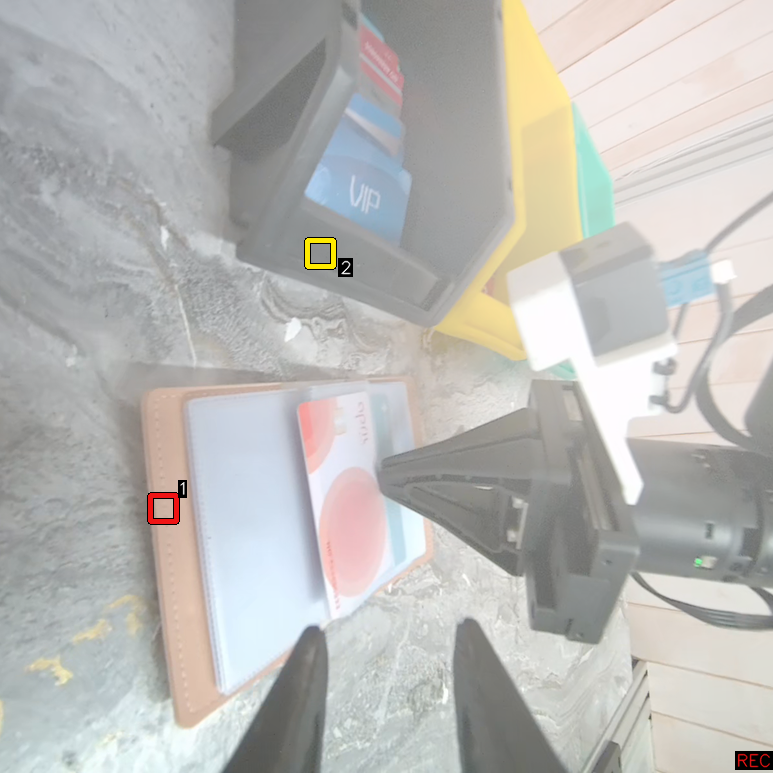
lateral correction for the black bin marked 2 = 2.5 cm left
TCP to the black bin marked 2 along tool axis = 11.6 cm
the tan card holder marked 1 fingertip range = 9.3 cm
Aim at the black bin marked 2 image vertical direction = up
